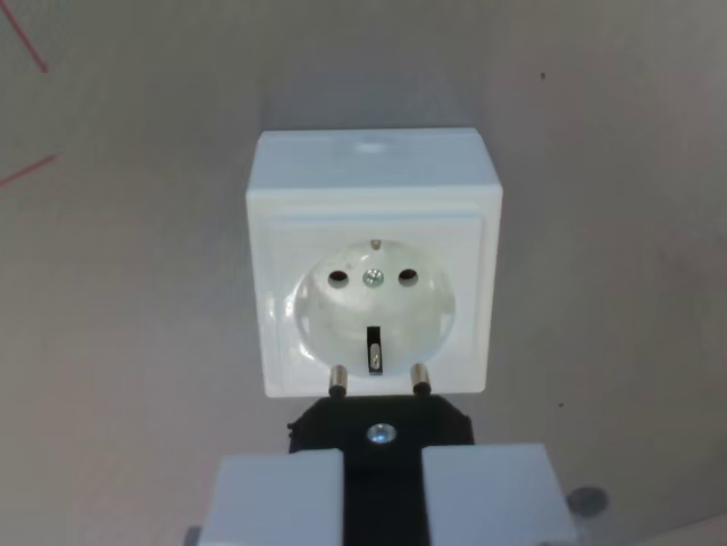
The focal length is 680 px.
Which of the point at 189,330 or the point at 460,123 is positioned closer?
the point at 460,123

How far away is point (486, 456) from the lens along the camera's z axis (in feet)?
0.336

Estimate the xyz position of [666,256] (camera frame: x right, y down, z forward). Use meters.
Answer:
(0.097, -0.007, 0.225)

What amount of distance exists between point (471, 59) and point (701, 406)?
156mm

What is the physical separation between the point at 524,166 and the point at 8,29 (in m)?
0.150

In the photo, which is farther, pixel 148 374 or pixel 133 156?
pixel 148 374

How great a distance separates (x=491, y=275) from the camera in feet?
0.557

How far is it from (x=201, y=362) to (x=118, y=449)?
0.052m

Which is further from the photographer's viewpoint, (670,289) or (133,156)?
(670,289)

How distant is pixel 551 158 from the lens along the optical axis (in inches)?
8.19

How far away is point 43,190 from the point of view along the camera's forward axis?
0.208m

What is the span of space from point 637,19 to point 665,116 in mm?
30

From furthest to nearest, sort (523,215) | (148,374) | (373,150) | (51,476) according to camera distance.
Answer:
(51,476) → (148,374) → (523,215) → (373,150)

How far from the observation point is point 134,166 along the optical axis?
205 millimetres

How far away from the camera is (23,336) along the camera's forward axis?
0.231 m

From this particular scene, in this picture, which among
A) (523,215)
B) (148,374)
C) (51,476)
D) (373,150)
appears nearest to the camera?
(373,150)

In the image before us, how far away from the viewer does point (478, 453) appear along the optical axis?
0.103m

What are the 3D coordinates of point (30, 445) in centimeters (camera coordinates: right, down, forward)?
(-12.3, 6.1, 25.3)

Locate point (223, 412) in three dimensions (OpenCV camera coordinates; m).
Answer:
(-0.052, 0.048, 0.249)

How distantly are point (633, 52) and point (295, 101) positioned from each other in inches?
3.78

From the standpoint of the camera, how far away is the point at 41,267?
0.220 m

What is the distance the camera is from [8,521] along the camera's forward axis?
272 millimetres

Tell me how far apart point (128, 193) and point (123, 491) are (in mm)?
123
